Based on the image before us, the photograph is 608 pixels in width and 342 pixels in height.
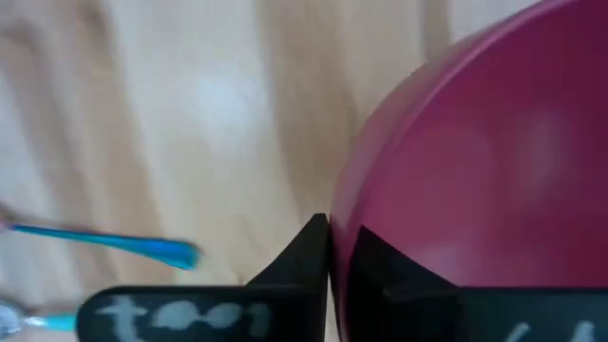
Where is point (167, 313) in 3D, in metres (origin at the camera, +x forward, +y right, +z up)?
(0.035, -0.016, -0.016)

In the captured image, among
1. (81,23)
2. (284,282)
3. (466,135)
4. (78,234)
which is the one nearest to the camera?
(284,282)

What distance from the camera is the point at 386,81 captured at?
0.18 meters

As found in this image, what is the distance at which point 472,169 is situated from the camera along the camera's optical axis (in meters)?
0.13

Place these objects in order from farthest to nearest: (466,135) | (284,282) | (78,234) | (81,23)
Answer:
(78,234) > (81,23) > (466,135) > (284,282)

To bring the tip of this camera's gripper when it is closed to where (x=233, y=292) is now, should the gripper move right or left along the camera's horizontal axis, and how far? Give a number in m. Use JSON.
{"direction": "left", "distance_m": 0.019}

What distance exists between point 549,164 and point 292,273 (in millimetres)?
126

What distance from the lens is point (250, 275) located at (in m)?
0.22

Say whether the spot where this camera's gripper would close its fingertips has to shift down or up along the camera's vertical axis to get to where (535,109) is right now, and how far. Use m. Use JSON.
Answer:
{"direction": "up", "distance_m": 0.045}

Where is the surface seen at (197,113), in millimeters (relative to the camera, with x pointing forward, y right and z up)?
(193, -68, 38)

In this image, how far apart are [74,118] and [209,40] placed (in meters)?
0.10

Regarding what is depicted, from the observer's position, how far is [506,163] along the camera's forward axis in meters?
0.13

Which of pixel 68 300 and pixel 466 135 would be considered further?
pixel 68 300

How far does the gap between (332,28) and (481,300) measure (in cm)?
17.3

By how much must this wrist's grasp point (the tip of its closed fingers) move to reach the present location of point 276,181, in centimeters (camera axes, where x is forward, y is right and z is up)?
(9.0, -2.9, 1.5)

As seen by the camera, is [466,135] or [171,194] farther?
[171,194]

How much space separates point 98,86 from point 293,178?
13.6cm

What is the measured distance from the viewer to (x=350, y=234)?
0.08 meters

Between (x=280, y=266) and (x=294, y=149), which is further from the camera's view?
(x=294, y=149)

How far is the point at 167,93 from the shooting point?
19.1 centimetres

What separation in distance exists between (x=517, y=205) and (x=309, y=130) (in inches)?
4.53

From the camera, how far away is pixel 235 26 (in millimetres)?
180

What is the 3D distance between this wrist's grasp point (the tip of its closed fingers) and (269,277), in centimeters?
5.0

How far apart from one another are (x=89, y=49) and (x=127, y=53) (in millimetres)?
25

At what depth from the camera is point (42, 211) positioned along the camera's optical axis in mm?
213

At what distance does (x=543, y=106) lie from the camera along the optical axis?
0.12 meters

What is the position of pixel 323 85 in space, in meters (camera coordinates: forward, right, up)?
(0.185, 0.010, 0.053)
